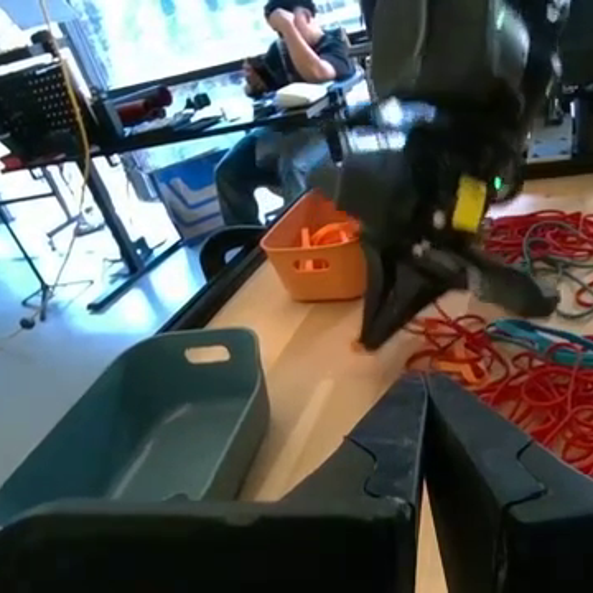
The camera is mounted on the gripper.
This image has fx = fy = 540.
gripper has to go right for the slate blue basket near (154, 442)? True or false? False
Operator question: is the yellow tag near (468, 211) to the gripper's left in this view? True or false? False
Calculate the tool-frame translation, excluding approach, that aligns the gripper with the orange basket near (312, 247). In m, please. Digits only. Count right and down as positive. -0.066, 0.056
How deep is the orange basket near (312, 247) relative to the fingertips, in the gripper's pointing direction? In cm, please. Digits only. 34.4
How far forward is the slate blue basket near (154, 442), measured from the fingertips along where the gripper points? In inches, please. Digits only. 8.1
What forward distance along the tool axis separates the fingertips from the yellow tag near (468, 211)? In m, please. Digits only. 0.200
